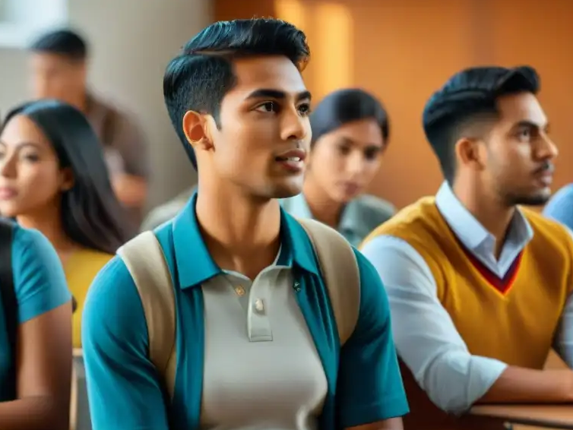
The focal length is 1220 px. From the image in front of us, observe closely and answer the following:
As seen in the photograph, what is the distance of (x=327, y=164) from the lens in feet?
12.8

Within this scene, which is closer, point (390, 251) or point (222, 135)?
point (222, 135)

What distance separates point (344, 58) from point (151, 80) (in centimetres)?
106

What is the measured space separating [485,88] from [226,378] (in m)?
1.03

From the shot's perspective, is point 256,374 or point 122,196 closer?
point 256,374

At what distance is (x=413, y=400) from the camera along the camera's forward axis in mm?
2540

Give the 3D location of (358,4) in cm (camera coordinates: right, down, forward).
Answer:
(38, -112, 650)

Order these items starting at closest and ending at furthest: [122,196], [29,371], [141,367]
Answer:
1. [141,367]
2. [29,371]
3. [122,196]

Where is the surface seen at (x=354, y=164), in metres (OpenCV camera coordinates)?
(0.22, -0.16, 3.87)

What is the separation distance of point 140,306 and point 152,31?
16.1 feet

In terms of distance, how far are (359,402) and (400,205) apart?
4.36 m

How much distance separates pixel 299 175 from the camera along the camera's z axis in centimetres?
198

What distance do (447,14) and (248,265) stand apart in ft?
14.6

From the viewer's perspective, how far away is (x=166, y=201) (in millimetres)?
6775

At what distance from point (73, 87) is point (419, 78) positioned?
1892 mm

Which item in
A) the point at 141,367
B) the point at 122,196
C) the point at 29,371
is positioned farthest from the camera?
the point at 122,196

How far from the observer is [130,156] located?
18.3 ft

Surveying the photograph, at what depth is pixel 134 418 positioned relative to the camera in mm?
1904

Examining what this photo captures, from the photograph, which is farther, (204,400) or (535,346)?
(535,346)

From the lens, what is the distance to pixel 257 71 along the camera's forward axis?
2.01 m

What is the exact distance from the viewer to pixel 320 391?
6.61 feet

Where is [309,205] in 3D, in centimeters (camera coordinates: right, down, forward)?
(8, -3, 400)

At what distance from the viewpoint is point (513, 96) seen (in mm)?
2647
